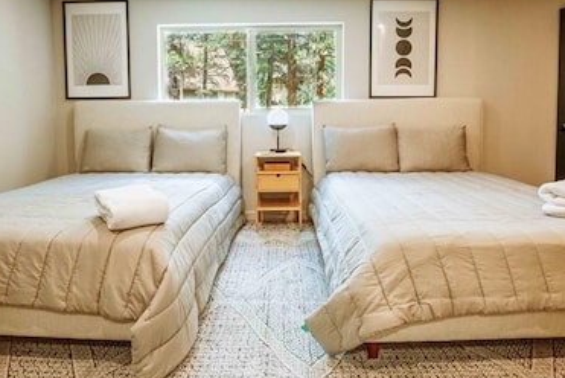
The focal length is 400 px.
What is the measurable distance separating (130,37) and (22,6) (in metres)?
0.91

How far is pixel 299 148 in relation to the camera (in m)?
3.88

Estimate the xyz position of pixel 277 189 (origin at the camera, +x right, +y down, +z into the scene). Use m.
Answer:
(-0.04, -0.02, 3.46)

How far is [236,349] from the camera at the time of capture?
6.26ft

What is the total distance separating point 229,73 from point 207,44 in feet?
1.19

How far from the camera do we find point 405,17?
3699 mm

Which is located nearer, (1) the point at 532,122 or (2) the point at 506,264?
(2) the point at 506,264

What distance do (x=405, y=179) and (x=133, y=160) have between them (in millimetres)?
2289

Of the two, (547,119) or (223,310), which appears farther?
(547,119)

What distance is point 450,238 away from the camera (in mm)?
1735

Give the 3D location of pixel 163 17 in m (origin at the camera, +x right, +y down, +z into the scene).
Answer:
(-1.17, -1.69, 3.70)

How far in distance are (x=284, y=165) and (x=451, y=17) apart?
2.21m

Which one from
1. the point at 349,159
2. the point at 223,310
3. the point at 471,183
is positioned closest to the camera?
the point at 223,310

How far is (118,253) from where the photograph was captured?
170cm

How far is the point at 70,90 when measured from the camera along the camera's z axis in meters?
3.85

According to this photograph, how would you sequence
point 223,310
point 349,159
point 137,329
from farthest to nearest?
point 349,159 → point 223,310 → point 137,329

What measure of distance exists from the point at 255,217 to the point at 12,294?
7.63ft

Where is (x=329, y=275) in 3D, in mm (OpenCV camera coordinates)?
(254, 451, 2247)

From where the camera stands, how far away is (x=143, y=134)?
3.55 meters

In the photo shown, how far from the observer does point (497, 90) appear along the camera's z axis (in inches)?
152

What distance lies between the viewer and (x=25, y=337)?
6.46 ft

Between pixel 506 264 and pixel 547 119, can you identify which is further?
pixel 547 119

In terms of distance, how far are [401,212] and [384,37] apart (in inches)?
91.7
